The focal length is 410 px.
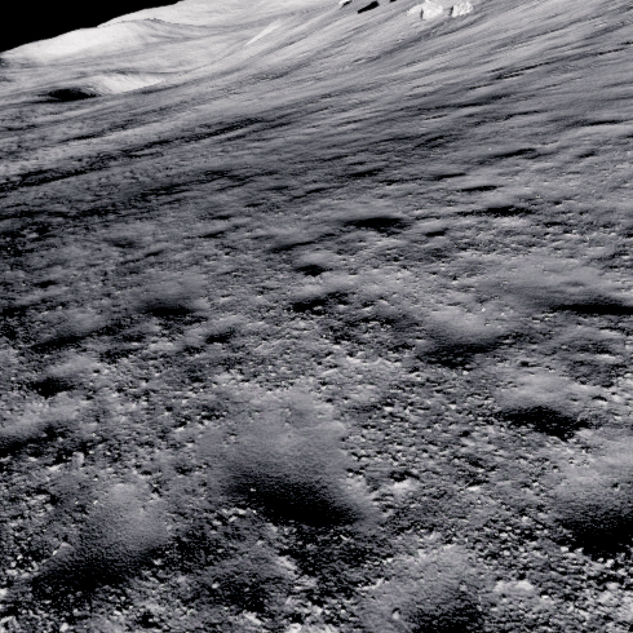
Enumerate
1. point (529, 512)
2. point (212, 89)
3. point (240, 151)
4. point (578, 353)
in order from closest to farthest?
point (529, 512) < point (578, 353) < point (240, 151) < point (212, 89)

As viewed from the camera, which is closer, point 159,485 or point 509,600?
point 509,600

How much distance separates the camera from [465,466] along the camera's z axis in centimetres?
359

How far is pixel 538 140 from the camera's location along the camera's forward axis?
9.83m

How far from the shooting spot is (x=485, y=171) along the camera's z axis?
9.03 metres

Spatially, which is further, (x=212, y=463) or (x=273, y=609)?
(x=212, y=463)

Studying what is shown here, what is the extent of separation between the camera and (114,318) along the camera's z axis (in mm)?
6649

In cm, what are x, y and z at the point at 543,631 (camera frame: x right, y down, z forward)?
(139, 194, 261)

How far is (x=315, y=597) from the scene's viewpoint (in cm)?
291

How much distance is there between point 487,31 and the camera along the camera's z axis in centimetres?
2471

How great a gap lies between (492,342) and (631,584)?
98.9 inches

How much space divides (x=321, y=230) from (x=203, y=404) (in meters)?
4.66

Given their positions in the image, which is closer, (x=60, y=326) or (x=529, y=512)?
(x=529, y=512)

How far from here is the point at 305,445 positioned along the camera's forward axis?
401 cm

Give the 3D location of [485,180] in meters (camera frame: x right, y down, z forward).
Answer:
(3.45, -2.80, 8.64)

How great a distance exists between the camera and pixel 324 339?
534 centimetres

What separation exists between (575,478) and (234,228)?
25.5 ft

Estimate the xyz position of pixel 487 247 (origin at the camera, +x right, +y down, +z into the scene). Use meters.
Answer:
(2.66, -1.08, 6.56)

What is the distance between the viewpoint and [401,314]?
18.1ft

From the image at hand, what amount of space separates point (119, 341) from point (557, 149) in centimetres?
960

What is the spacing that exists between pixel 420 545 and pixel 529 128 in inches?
429

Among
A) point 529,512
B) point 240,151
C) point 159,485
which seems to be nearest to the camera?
point 529,512

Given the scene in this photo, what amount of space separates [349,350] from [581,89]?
12.4 m
